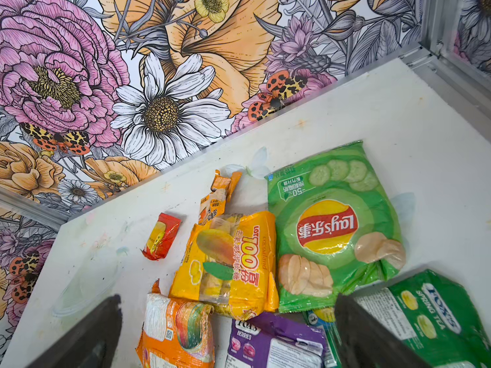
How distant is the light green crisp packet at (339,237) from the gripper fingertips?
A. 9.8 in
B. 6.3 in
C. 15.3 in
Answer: A.
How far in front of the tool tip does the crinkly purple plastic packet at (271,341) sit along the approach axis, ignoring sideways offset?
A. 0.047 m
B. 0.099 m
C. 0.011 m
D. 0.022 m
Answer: B.
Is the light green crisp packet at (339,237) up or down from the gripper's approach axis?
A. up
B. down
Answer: B.
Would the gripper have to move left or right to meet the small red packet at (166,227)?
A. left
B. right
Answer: A.
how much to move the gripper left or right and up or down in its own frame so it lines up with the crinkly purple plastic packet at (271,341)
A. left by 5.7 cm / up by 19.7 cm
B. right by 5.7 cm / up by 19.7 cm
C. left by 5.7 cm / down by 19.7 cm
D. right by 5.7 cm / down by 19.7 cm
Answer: D.
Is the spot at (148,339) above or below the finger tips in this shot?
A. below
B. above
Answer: A.
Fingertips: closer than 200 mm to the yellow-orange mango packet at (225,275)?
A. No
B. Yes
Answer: A.
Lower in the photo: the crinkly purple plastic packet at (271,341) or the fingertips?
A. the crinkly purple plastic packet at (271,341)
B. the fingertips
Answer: A.
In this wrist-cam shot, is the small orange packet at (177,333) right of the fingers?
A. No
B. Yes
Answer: A.
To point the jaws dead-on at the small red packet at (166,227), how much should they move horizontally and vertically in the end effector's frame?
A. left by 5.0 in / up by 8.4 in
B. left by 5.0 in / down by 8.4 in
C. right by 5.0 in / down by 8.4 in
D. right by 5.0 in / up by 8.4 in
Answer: B.
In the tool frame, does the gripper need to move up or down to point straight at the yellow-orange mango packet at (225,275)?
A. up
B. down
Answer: B.
